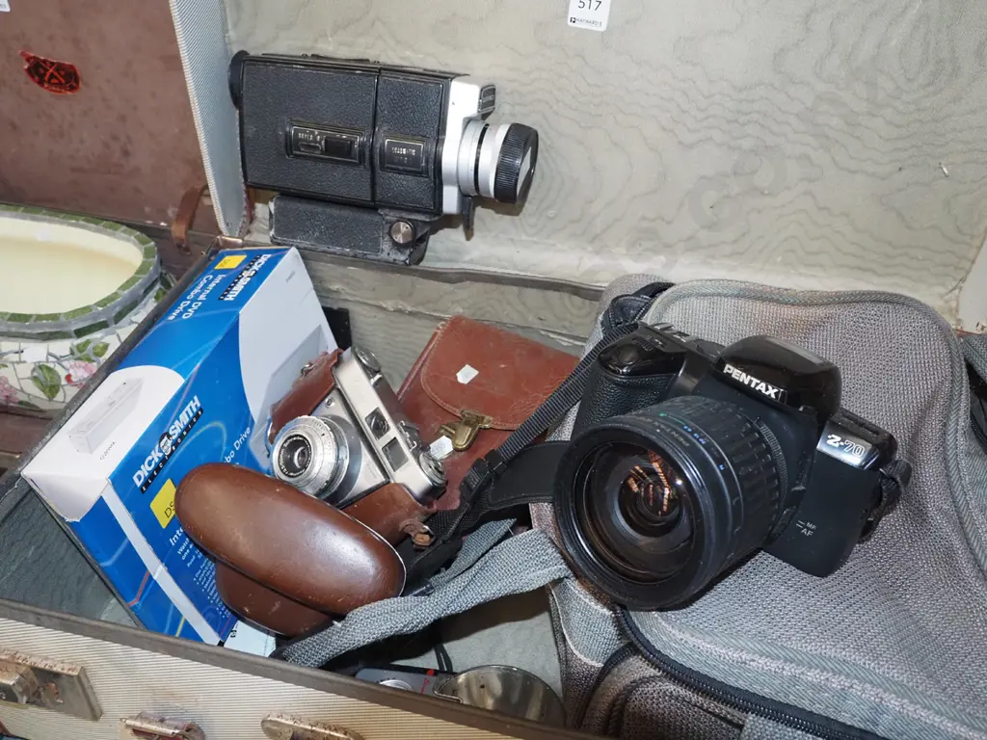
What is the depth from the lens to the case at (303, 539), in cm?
45.5
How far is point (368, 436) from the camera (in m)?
0.513
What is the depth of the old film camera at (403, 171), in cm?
61.4
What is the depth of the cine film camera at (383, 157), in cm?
61.4
